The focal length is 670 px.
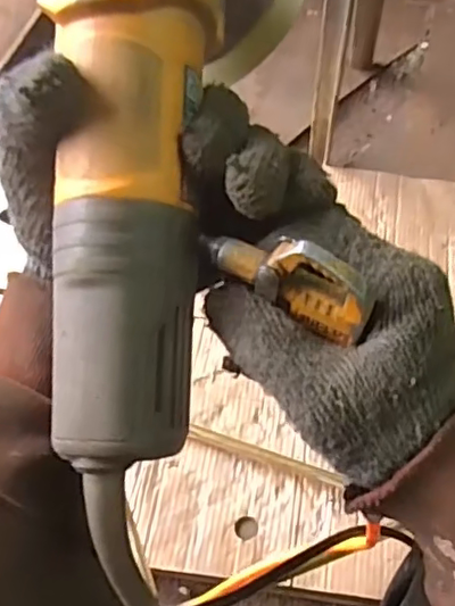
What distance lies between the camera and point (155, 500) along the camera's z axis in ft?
2.467

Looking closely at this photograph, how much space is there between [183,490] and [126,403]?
53.1cm

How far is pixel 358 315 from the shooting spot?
0.831 ft

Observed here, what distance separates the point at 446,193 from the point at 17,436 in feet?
2.843

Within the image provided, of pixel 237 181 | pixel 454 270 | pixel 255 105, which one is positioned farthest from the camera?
pixel 255 105

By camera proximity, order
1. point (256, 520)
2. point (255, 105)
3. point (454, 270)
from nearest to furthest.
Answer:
point (256, 520)
point (454, 270)
point (255, 105)

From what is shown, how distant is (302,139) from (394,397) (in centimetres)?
88.0

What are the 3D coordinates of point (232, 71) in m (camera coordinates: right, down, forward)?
(0.003, -0.116, 0.333)

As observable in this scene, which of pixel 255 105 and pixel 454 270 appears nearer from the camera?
pixel 454 270

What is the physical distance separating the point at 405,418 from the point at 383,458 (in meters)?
0.018

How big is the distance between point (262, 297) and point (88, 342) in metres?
0.070

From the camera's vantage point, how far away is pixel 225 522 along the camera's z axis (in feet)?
2.422

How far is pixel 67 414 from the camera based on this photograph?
264 mm

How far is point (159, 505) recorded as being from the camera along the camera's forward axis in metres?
0.749

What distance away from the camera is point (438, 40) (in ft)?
4.066

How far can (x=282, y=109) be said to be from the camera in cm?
115.4

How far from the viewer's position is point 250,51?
330 millimetres

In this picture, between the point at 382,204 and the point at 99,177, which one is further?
the point at 382,204

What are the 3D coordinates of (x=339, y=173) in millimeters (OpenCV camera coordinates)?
(178, -205, 1042)

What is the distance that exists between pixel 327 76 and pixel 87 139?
2.565ft

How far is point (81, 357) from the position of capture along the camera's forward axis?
10.32 inches

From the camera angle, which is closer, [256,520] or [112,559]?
[112,559]

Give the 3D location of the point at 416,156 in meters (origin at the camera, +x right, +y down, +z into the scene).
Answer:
(0.314, -0.243, 1.082)
